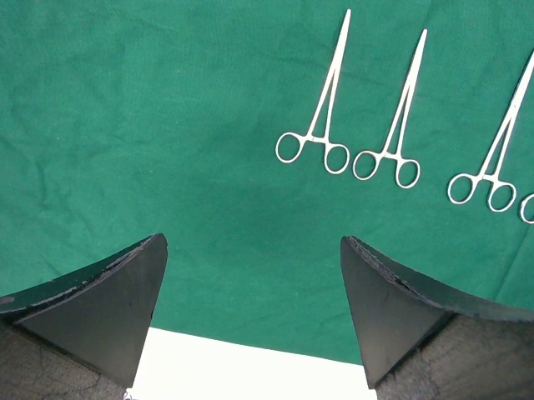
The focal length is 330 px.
Operator: Along the gripper's forward direction, how far do the fingertips have left to the dark green cloth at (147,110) in centimetres?
Robot: about 16.6 cm
Operator: Along the gripper's forward direction, how far do the fingertips have left to the slim steel scissor-handled instrument at (506,127) in centimetres?
Robot: about 17.4 cm
Operator: Left or right: which way must the jaws travel to line up with the slim steel scissor-handled instrument at (506,127)?
Robot: right
